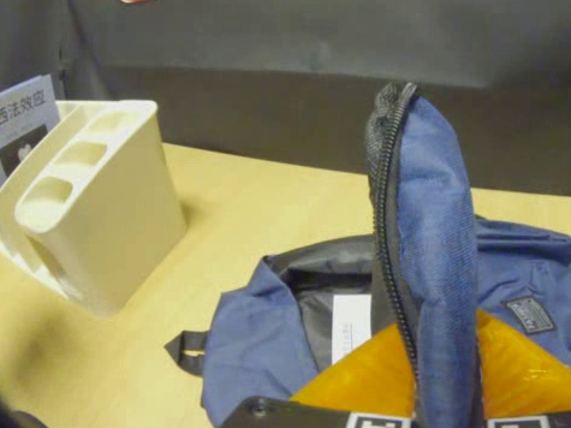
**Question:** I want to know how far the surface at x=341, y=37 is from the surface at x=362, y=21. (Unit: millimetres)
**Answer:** 42 mm

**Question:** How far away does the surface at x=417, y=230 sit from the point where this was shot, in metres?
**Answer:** 0.119 m

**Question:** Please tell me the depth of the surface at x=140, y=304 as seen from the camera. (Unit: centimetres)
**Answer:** 43.3 cm

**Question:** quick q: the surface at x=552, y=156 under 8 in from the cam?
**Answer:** no

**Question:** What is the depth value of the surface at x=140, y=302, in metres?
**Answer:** 0.437 m

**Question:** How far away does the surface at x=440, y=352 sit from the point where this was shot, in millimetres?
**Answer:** 102 mm

